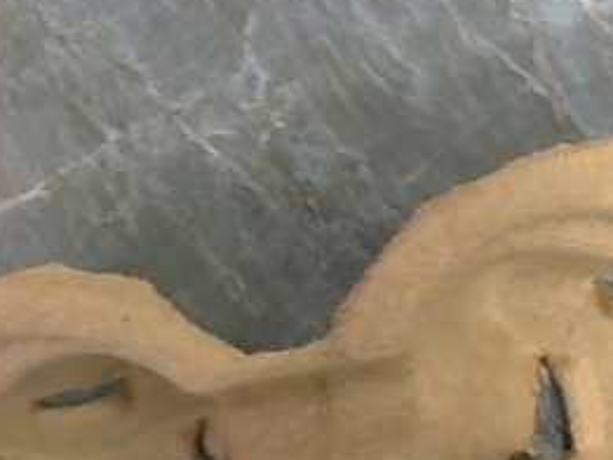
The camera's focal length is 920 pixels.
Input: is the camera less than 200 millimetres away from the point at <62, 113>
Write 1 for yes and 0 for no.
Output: 1
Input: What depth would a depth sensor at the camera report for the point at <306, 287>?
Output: 165 millimetres
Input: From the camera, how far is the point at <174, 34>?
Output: 158 millimetres
